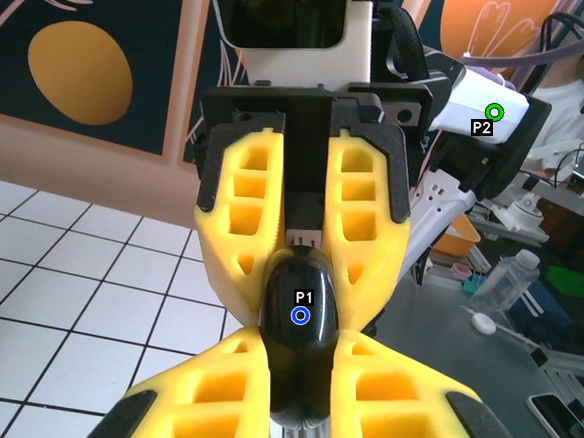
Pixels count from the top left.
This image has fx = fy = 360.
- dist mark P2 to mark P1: 0.364 metres
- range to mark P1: 0.084 metres
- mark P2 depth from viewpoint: 0.357 metres
